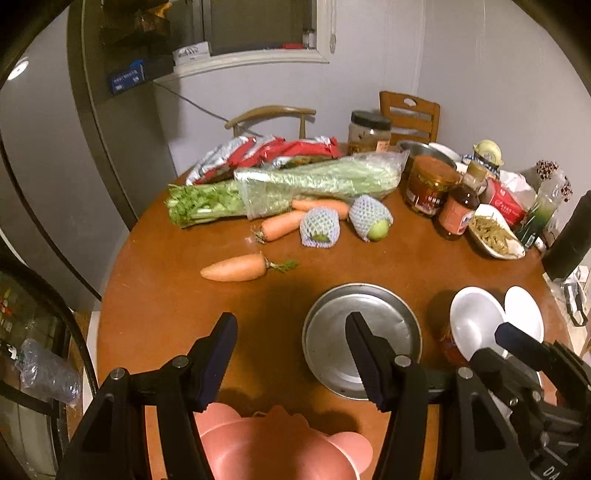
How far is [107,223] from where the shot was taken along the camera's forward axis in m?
0.593

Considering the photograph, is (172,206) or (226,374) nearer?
(226,374)

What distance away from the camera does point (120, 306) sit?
10.14 inches

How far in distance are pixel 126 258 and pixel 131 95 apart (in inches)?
31.70

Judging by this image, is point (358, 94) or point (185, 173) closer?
point (185, 173)

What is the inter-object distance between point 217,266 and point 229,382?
144 mm

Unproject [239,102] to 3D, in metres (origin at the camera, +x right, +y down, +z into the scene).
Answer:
(-0.287, -0.826, 0.971)

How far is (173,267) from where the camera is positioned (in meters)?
0.306

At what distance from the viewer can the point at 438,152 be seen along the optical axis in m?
0.479

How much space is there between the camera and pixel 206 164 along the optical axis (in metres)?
0.391

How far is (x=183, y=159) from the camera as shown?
1.137 m

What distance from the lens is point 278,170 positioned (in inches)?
12.67

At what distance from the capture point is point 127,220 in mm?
642

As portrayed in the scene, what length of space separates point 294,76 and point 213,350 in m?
1.298

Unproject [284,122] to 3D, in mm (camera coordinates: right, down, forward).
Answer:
(-52, -750, 1094)

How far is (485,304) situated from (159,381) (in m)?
0.333

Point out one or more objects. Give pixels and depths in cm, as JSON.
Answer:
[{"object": "pink bowl", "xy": [273, 443], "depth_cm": 14.6}]

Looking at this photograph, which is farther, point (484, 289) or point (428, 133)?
point (428, 133)
